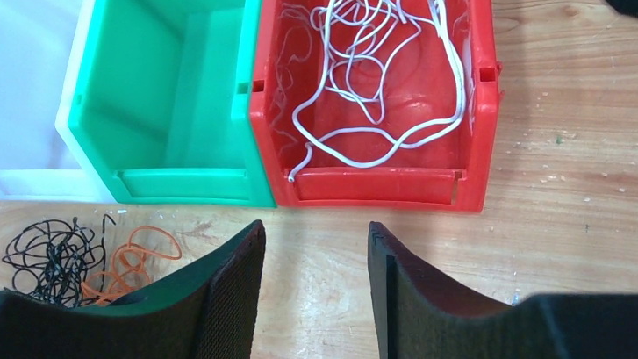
To place the red bin at (433, 177) at the white plastic bin at (17, 135), which direction across the image would it travel, left or right?
(a) right (b) left
b
Which side of the image would the white plastic bin at (17, 135) move toward on its way to the green bin at (159, 125), the left or the right?
(a) right (b) left
a
Using the red bin at (433, 177) as the baseline, is the green bin at (159, 125) closer to the camera or farther from it?
(a) farther (b) closer
a
Versus the white plastic bin at (17, 135), is the red bin at (433, 177) closer or farther in camera depth?
(a) closer (b) farther
a
